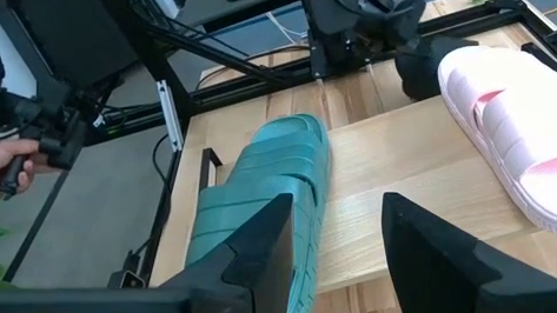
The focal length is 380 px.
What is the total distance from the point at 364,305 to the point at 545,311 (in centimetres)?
45.9

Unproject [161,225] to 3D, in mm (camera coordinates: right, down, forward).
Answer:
(-200, 119, 683)

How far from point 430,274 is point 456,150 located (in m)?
0.361

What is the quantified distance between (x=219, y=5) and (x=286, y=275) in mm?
1226

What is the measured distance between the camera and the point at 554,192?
0.861 ft

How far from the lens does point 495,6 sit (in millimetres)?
761

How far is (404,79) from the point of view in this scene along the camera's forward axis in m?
0.623

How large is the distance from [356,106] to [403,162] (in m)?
0.320

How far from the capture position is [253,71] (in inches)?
32.31

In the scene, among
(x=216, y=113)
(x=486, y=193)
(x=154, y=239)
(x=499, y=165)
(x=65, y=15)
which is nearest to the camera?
(x=499, y=165)

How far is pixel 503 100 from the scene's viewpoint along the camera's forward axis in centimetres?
30.1

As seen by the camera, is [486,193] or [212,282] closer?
[212,282]

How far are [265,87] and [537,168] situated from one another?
0.634 meters

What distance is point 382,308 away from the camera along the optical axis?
455 mm

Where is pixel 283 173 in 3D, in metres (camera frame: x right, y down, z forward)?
(0.005, 0.015, 0.351)

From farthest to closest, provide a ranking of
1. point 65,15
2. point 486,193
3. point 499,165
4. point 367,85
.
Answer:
1. point 65,15
2. point 367,85
3. point 486,193
4. point 499,165

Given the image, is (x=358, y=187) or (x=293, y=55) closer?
(x=358, y=187)

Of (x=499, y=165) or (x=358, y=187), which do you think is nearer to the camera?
(x=499, y=165)

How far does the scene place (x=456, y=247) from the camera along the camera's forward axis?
2.79 inches

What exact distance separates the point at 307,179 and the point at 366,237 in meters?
0.084

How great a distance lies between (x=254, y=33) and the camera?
9.870 feet

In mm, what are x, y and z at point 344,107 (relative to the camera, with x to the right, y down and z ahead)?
(128, -94, 729)

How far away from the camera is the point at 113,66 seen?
3.113 m
